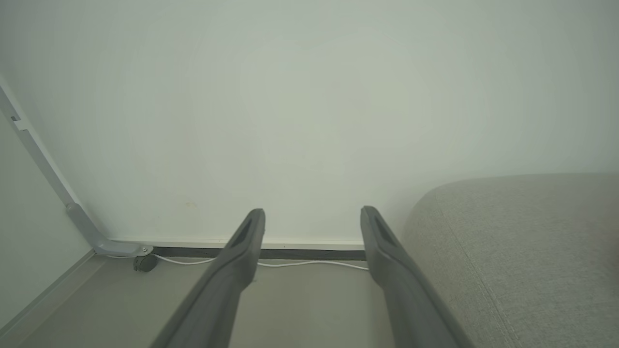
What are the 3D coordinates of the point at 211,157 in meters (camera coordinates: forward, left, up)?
(0.612, 0.250, 0.091)

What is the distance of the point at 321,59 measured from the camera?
466 millimetres

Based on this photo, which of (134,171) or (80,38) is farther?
(134,171)

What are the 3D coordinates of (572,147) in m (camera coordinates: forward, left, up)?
(0.479, -0.563, 0.096)

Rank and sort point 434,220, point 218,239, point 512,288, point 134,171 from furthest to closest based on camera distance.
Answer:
point 218,239 > point 134,171 > point 434,220 > point 512,288

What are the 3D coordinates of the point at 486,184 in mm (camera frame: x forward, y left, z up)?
(377, -286, 13)

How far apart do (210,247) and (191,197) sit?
18.3cm

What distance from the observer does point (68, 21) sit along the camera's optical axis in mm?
483

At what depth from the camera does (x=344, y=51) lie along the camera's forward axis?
1.490 feet

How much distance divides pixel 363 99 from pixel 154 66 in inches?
18.09

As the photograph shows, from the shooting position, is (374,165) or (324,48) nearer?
(324,48)

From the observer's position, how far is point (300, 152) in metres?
0.57

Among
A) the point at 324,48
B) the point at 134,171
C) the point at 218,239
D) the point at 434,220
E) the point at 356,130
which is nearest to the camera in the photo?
the point at 434,220

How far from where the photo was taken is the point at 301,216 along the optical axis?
68.0 centimetres

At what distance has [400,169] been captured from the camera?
1.854 feet

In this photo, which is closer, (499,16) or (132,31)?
(499,16)

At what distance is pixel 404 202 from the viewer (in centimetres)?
61.4

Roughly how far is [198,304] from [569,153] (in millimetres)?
738

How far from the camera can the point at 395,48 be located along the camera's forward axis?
438 millimetres

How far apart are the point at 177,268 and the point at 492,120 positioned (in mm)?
945

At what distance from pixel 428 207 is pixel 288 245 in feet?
1.47

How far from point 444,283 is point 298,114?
418mm

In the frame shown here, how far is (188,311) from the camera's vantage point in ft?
0.20
